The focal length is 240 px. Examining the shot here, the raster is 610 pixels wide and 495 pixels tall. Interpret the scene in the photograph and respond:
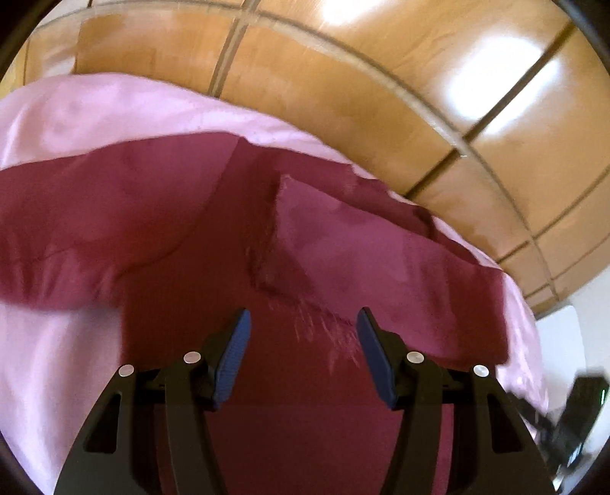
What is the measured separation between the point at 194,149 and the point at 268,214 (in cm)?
10.3

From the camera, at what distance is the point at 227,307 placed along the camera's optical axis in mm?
140

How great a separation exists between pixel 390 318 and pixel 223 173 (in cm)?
19.6

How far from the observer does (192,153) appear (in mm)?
185

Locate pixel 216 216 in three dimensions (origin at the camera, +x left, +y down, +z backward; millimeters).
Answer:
(70, -30, -169)

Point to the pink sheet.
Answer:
(50, 366)

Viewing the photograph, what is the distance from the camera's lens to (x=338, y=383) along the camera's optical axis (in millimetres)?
150

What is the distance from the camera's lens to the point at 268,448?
0.346ft

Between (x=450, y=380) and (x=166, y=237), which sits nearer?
(x=450, y=380)

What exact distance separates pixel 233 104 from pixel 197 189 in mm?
238

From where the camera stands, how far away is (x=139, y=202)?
141mm

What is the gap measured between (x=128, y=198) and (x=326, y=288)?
17.2 centimetres

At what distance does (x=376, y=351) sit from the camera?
86mm

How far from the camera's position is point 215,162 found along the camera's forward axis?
193mm

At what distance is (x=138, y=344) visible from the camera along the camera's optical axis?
0.331 feet

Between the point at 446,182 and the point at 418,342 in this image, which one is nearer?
the point at 418,342

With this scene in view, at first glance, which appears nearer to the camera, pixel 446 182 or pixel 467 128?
pixel 467 128

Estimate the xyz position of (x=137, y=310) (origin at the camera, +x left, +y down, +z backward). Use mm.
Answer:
(100, 32, -108)
